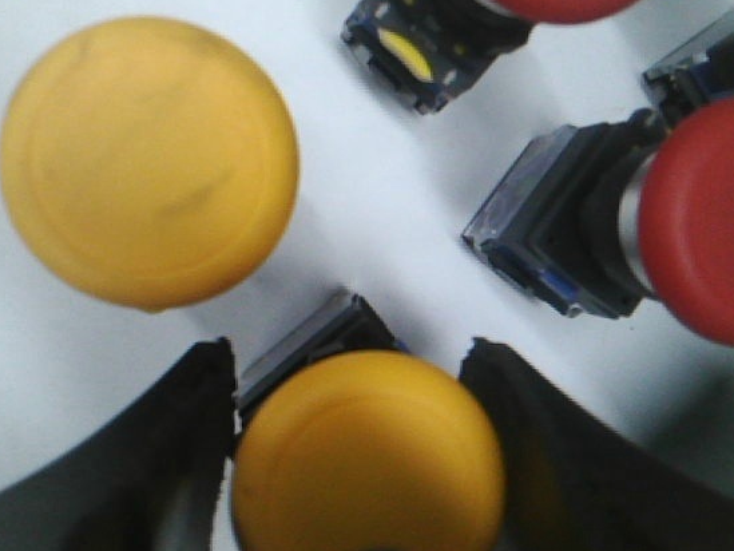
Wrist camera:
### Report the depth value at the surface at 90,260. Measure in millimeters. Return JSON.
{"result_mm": 82}

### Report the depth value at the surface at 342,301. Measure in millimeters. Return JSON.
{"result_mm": 153}

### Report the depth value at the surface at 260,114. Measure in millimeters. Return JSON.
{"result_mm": 84}

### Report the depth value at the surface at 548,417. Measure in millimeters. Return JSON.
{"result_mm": 93}

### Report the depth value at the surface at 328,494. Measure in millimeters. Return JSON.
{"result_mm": 88}

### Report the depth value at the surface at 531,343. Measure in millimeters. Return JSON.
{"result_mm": 176}

